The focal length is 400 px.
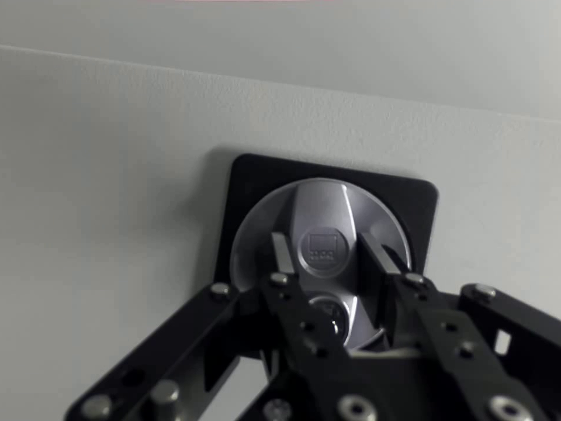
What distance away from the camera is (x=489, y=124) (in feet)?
0.772

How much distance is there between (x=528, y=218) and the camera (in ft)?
0.781

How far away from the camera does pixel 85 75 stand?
0.198m

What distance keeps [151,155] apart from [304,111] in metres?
0.085

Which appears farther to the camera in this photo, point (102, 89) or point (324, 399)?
point (102, 89)

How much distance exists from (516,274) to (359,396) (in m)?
0.200

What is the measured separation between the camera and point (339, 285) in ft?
0.569

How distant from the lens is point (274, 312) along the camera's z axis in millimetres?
105

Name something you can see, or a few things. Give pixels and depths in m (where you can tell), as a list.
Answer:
- black backplate [410, 196]: 0.220 m
- lock [337, 317]
- handle [323, 224]: 0.183 m

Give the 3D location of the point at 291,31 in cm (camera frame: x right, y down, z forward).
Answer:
(0.6, -10.7, 24.1)

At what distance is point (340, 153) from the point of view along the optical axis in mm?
218

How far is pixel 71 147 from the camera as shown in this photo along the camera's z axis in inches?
7.96

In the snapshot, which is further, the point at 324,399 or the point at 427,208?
the point at 427,208

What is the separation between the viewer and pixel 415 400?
86mm

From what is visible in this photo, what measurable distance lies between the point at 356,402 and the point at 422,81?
0.720 ft

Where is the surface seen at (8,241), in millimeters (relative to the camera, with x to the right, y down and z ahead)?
(-144, 16, 199)

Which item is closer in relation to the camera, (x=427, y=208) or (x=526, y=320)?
(x=526, y=320)

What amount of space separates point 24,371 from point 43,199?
9.7cm
